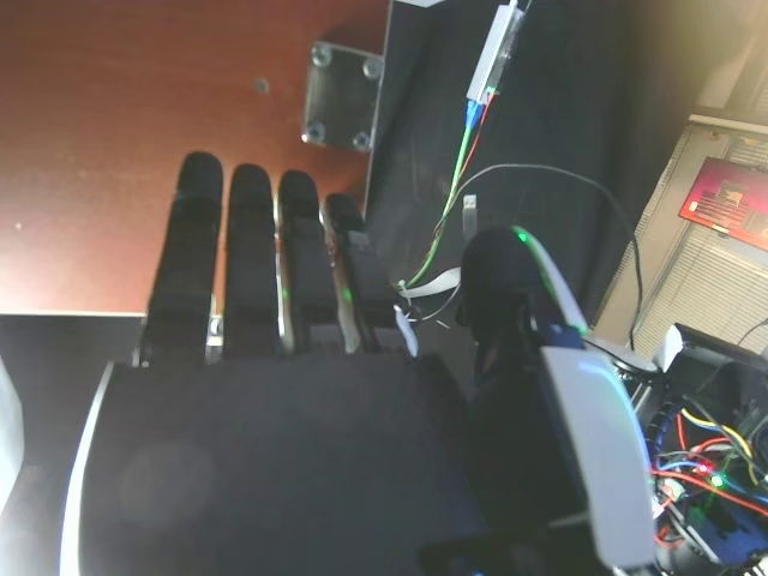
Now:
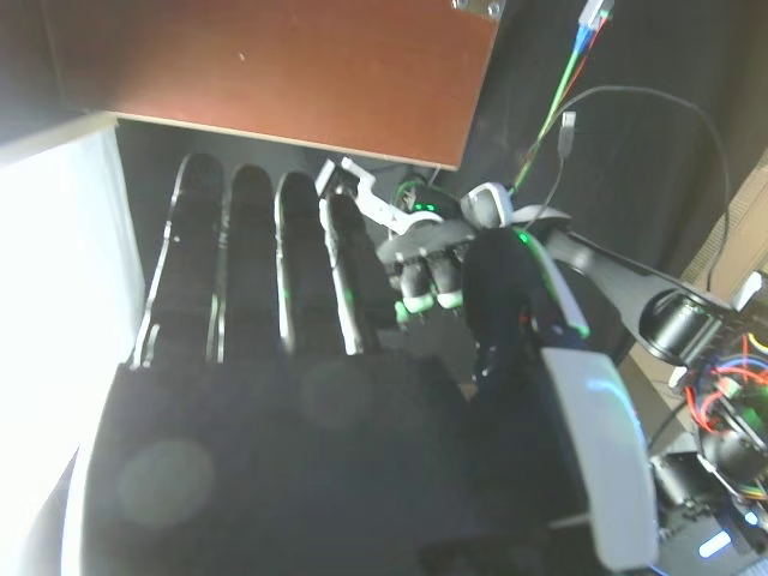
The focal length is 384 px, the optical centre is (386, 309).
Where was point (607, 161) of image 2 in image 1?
[521, 200]
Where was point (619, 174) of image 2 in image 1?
[534, 211]
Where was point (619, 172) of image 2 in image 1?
[534, 208]
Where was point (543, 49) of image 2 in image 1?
[443, 105]
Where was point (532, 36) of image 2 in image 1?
[430, 93]
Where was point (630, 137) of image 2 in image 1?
[539, 176]
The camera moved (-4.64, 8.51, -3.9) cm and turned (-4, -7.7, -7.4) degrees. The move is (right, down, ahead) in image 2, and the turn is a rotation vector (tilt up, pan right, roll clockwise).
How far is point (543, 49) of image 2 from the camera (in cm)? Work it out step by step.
In image 1: (443, 105)
Lens distortion: too large to triangulate
Depth ≈ 74.8 cm
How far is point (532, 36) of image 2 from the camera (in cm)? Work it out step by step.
In image 1: (430, 93)
Lens distortion: too large to triangulate
Depth ≈ 73.0 cm
